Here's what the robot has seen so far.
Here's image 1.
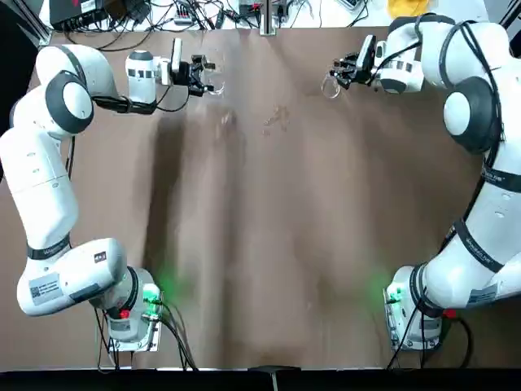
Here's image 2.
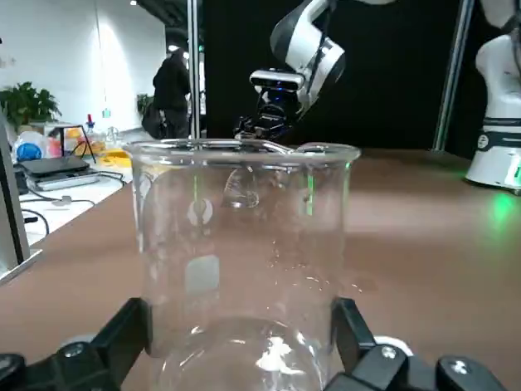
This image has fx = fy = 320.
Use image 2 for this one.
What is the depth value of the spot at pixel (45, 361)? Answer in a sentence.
Looking through the camera, the spot at pixel (45, 361) is about 9.9 cm away.
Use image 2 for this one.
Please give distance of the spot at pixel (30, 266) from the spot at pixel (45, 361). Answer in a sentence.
The spot at pixel (45, 361) lies at a distance from the spot at pixel (30, 266) of about 39.6 cm.
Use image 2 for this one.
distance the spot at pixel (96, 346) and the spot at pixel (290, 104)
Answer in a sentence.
The spot at pixel (290, 104) lies at a distance from the spot at pixel (96, 346) of about 54.4 cm.
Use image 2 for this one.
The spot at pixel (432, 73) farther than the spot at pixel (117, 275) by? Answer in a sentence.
From the camera, the spot at pixel (432, 73) is more distant than the spot at pixel (117, 275) by 103.2 cm.
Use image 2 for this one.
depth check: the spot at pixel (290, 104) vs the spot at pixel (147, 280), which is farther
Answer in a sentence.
In terms of distance to the camera, between the spot at pixel (290, 104) and the spot at pixel (147, 280) the larger belongs to the spot at pixel (290, 104).
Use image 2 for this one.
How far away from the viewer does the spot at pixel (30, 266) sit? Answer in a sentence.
The spot at pixel (30, 266) sits 41.6 cm from the camera.
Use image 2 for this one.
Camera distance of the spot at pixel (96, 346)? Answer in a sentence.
Looking through the camera, the spot at pixel (96, 346) is about 10.3 cm away.
